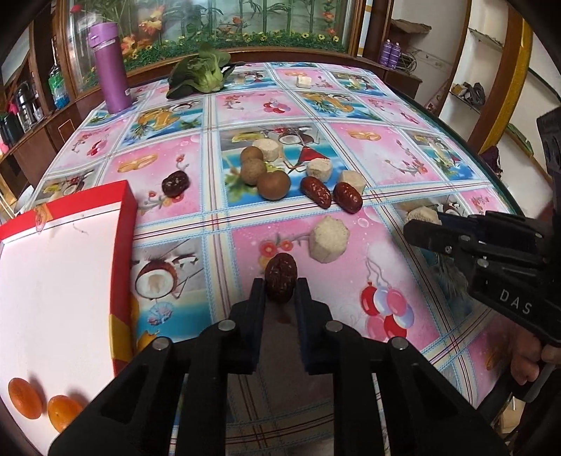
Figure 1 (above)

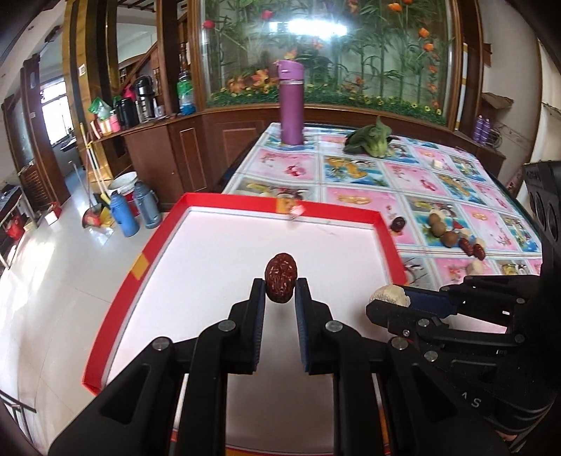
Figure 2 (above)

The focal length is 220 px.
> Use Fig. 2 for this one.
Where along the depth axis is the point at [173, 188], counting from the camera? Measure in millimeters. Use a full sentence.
The distance from the camera to the point at [173, 188] is 1435 mm.
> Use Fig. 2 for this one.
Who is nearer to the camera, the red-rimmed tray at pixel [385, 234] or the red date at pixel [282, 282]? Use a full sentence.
Of the red-rimmed tray at pixel [385, 234] and the red date at pixel [282, 282], the camera is closer to the red date.
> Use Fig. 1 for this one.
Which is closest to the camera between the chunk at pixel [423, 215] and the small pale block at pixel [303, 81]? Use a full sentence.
In the comparison between the chunk at pixel [423, 215] and the small pale block at pixel [303, 81], the closer to the camera is the chunk.
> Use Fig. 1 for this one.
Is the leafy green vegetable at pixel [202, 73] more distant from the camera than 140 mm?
yep
